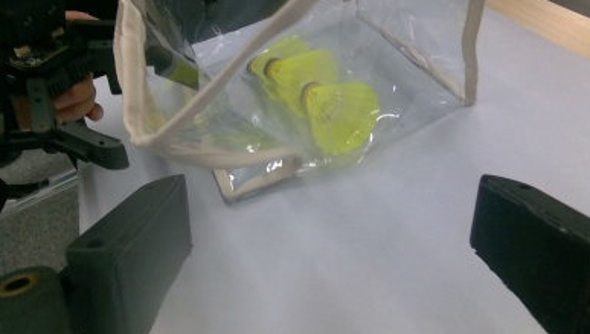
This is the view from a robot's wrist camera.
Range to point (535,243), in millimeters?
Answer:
74mm.
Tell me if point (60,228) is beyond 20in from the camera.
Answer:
Yes.
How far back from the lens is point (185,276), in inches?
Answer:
The camera is 9.6in from point (185,276).
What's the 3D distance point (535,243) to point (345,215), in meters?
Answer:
Straight line: 0.183m.
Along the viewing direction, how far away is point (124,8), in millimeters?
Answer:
I'd estimate 180mm.
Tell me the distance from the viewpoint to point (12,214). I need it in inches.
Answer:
About 48.8in from the camera.
